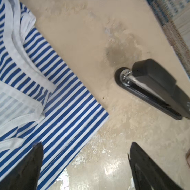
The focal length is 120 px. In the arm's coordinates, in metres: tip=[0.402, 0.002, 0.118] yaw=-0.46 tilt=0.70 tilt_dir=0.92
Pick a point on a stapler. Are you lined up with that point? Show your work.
Stapler: at (160, 90)
Spot straight below the gripper: (77, 133)
Gap right in the image ≈ 0.117 m
Gap up in the image ≈ 0.063 m
Image right, in the arm's axes = (cos(yaw), sin(yaw)) = (cos(-0.46), sin(-0.46)) = (0.896, -0.444)
Image up, in the arm's axes = (-sin(yaw), cos(yaw)) = (0.444, 0.896)
Move = gap right · image right + gap up · image up = 0.117 · (0.896, -0.444) + 0.063 · (0.444, 0.896) = (0.133, 0.004) m
New position = tip + move = (0.402, 0.002) + (0.133, 0.004) = (0.535, 0.006) m
Distance to move = √(0.133² + 0.004²) = 0.133 m
Lined up (within 0.02 m)? 0.133 ≥ 0.02, so no
